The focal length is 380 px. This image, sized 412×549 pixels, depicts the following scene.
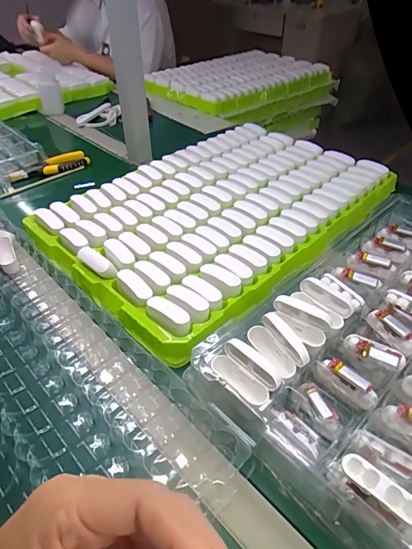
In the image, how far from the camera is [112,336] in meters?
0.462

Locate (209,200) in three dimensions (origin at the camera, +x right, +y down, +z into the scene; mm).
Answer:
(6, -127, 650)

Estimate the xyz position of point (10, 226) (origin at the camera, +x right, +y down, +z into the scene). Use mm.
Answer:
(-316, -77, 612)

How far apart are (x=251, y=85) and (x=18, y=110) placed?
2.243 feet

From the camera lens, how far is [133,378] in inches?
16.67

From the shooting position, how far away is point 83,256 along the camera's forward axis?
1.787ft

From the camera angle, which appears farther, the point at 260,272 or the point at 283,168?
the point at 283,168

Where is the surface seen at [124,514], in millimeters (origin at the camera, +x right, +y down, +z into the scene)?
(-32, 94, 148)

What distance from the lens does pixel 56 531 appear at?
148 mm

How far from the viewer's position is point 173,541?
13.7cm

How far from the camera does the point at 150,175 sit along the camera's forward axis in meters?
0.718

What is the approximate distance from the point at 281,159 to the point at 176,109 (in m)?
0.453

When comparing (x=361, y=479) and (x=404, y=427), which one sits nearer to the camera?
(x=361, y=479)

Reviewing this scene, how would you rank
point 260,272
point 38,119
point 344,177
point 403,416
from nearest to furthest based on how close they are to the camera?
point 403,416, point 260,272, point 344,177, point 38,119

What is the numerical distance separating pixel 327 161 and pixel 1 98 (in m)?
1.070

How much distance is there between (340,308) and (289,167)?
0.392 m

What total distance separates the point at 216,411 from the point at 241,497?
76 mm

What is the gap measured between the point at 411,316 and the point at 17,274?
0.522 m

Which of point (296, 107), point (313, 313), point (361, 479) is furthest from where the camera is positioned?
point (296, 107)

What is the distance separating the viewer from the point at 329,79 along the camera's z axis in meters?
1.245

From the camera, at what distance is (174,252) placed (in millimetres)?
552

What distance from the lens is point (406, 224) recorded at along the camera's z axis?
57.1 centimetres

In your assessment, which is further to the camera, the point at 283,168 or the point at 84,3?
the point at 84,3
